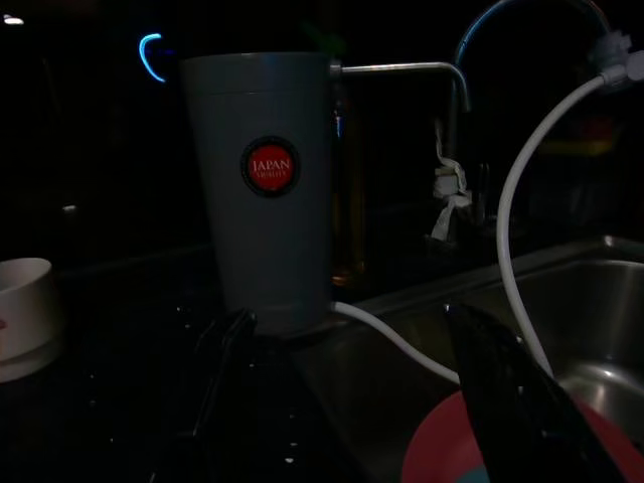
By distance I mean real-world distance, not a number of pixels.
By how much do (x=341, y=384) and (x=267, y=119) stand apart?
0.879 feet

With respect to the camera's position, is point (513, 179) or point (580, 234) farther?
point (580, 234)

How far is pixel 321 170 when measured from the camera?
33.9 centimetres

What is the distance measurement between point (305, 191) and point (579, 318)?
1.468ft

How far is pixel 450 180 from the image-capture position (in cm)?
48.5

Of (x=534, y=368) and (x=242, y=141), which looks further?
(x=242, y=141)

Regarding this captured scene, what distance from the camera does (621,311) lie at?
1.737ft

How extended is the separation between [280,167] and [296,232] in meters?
0.058

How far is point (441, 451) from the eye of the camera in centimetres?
35.9

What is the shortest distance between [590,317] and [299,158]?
47.4 centimetres

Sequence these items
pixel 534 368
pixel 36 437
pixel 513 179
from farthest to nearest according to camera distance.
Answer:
pixel 513 179, pixel 36 437, pixel 534 368

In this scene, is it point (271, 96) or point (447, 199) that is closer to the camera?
point (271, 96)

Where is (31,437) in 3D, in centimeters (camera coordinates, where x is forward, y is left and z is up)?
(27.7, 20.3, -13.3)

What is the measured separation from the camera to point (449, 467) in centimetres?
35.1

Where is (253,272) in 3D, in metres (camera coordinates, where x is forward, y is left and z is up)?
(0.348, 0.063, -0.025)

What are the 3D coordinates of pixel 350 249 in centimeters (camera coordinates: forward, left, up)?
(45.5, -2.7, -0.7)

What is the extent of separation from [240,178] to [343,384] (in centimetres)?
23.4

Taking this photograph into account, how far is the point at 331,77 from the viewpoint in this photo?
331 mm

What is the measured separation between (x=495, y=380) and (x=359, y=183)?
36.1cm

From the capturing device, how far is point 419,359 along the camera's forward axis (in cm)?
42.3

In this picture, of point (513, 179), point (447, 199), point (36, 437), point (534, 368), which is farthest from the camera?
point (447, 199)

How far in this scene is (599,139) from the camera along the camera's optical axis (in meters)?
0.545

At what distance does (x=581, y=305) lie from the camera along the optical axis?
54.6 cm
